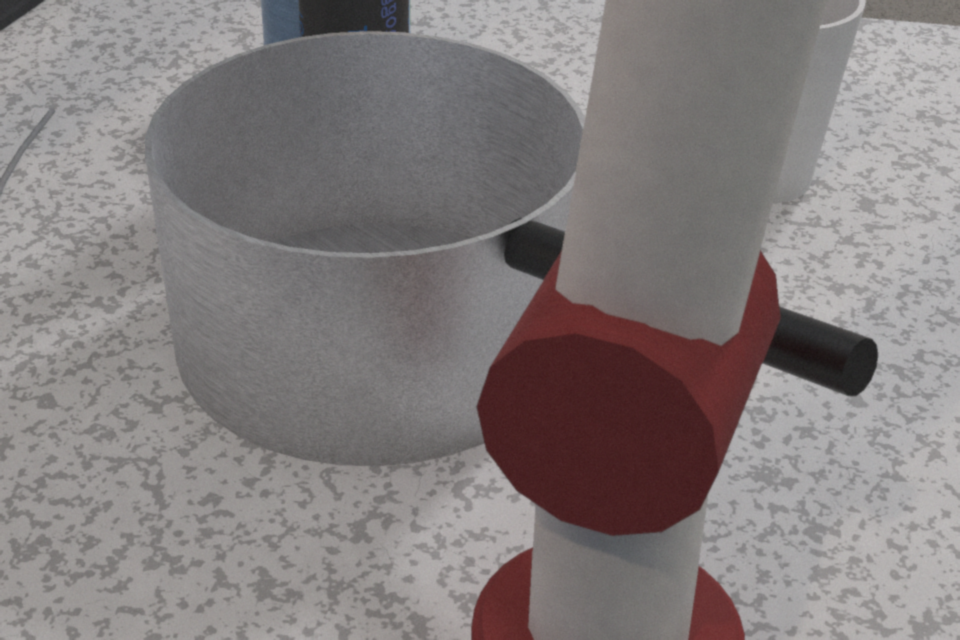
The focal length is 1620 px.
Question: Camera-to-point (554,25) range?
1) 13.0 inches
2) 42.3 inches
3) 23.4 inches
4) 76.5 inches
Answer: 2) 42.3 inches

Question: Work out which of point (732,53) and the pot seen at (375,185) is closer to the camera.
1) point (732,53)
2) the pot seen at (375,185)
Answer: 1) point (732,53)

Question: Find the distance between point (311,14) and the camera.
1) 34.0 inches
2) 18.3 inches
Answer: 1) 34.0 inches

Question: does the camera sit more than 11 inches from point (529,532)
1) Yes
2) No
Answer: 1) Yes

